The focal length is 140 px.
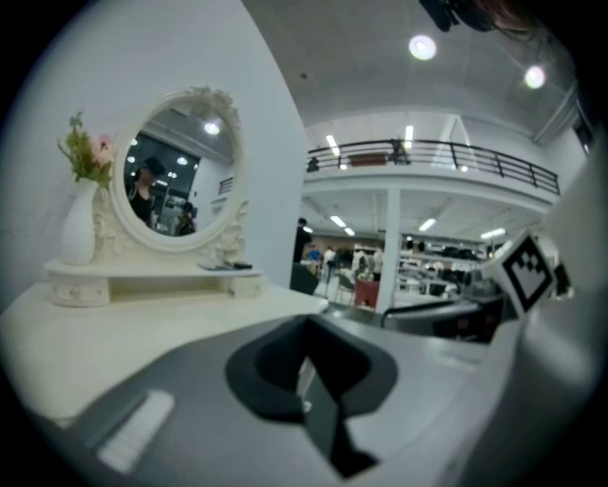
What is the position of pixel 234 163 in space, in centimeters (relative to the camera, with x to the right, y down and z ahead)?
(-34.1, -38.5, 59.5)

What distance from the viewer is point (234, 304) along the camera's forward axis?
0.414 meters

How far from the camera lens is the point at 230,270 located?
1.666 feet

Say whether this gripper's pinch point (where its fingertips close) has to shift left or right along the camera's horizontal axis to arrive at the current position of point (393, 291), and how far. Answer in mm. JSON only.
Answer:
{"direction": "right", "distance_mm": 1665}

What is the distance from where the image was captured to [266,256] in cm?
88.1

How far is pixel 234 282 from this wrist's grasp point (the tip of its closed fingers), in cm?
47.1

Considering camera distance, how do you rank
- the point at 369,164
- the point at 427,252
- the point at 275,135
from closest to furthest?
the point at 275,135 → the point at 427,252 → the point at 369,164

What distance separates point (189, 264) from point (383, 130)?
5.077 metres

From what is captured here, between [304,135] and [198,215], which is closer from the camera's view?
[198,215]

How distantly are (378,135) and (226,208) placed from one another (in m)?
4.744

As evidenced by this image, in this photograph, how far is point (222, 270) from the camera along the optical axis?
1.575 feet

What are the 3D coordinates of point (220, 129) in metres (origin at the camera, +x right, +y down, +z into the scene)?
(-0.384, -0.516, 0.495)

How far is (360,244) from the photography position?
16.719 ft

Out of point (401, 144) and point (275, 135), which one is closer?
point (275, 135)

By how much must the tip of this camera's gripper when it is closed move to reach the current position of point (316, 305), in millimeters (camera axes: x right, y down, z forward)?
(37, 190, 420)

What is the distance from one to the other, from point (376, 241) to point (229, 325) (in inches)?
212.34

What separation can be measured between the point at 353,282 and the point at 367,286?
0.533 meters

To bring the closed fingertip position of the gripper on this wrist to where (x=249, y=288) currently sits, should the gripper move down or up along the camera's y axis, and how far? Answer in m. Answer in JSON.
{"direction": "down", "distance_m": 0.116}

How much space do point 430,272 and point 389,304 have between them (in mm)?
1021

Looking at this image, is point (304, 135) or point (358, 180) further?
point (358, 180)

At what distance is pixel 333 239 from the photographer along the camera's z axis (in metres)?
5.332

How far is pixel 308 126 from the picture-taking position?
12.239 ft

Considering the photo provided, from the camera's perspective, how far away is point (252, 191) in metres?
0.722

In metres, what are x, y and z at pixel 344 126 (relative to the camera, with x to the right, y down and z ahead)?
(1.175, -3.510, 3.548)

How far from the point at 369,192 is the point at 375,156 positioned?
96.8cm

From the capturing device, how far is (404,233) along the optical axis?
2.542 meters

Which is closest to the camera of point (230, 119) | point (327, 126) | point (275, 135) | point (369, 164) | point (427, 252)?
point (230, 119)
